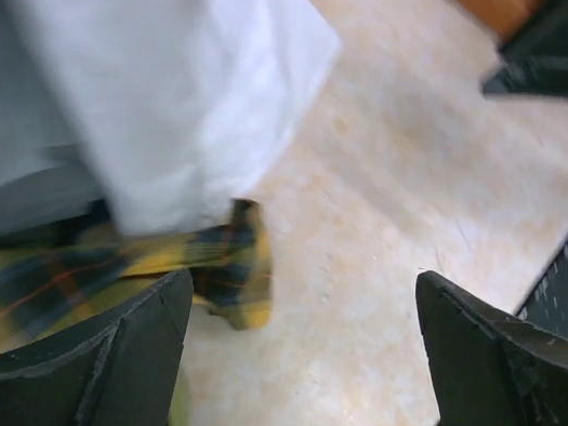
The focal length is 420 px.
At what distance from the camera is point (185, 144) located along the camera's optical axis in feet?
0.92

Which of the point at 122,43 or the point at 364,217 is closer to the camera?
the point at 122,43

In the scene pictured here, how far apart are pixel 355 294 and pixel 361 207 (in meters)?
0.10

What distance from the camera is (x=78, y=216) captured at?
341 millimetres

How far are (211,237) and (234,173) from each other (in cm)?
13.6

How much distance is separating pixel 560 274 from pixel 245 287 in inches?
13.53

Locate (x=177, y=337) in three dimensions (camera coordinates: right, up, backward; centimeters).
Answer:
(-3.4, -4.0, -13.6)

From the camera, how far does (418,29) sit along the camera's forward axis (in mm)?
524

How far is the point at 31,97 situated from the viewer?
0.669 ft

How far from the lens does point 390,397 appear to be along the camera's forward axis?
16.22 inches

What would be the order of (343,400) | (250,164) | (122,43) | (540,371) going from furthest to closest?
(250,164) → (343,400) → (122,43) → (540,371)

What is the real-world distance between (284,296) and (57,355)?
1.195 feet

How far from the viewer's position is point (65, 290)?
0.26 meters

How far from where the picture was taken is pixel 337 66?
19.96 inches

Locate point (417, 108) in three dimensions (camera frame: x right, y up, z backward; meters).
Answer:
(0.157, 0.123, -0.495)

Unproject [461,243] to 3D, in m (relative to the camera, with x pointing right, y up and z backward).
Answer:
(0.195, -0.034, -0.454)

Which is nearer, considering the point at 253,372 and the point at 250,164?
the point at 253,372

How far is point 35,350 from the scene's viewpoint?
0.271ft

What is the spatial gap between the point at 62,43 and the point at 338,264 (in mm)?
336

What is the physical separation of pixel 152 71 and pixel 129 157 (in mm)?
48

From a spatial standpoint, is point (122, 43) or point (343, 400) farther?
point (343, 400)

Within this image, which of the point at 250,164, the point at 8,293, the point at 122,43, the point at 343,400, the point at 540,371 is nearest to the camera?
the point at 540,371

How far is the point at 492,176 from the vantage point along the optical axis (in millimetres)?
476
